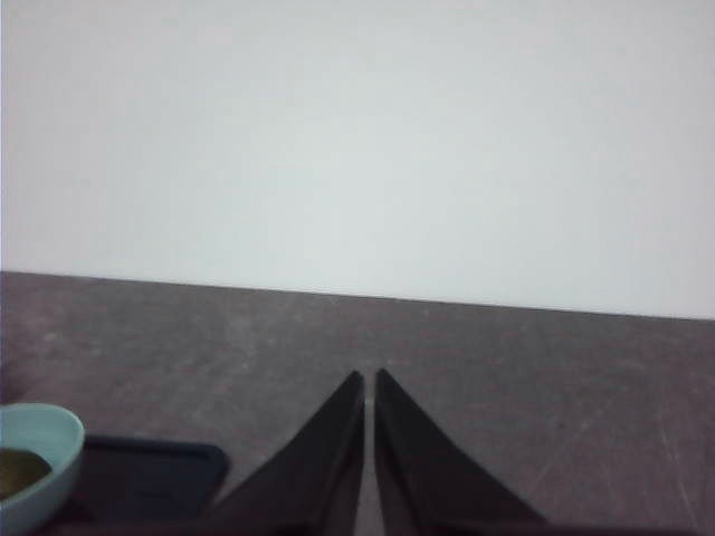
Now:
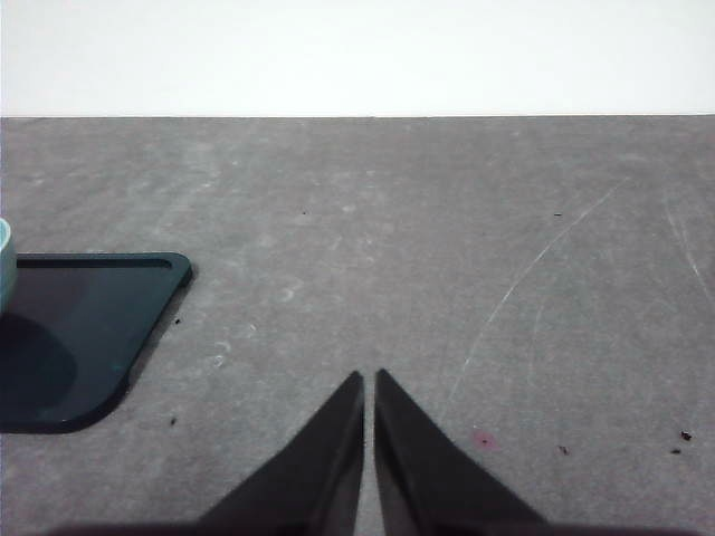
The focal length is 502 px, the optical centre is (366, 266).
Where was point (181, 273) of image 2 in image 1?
[217, 469]
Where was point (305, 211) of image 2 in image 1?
hidden
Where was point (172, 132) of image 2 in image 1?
[217, 303]
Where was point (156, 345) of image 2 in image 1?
out of view
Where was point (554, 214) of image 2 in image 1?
[558, 425]
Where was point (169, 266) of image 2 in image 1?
[207, 459]
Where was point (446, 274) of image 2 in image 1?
hidden
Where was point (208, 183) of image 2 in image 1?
[246, 364]
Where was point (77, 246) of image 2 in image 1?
[127, 427]
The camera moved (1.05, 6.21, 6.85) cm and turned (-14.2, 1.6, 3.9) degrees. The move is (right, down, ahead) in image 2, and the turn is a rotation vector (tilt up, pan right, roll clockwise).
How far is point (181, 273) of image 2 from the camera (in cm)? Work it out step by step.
Same point in image 1: (217, 469)
Lens distortion: small
Without the rotation = (217, 469) rotated by (14.2, -1.6, -3.9) degrees = (221, 345)
Disparity in y = 345 - 273 = 72 px
Pixels from centre = 345 - 266 = 79 px
Depth = (focal length * move down - pixels from centre * move ahead) / disparity = (502 * 6.21 - 79 * 6.85) / 72 = (3117.42 - 541.15) / 72 = 2576.27 / 72 = 35.8 cm
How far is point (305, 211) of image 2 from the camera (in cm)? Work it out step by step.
Same point in image 1: hidden, so can't triangulate
Depth by eye: about 46.1 cm
